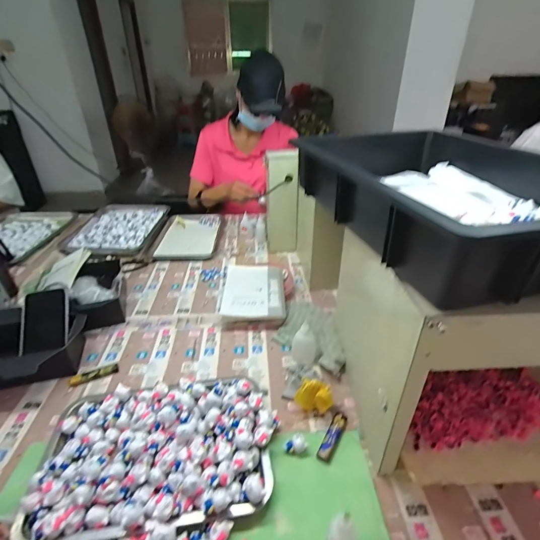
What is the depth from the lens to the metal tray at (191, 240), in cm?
110.2
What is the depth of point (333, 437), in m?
0.485
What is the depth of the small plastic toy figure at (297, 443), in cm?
47.6
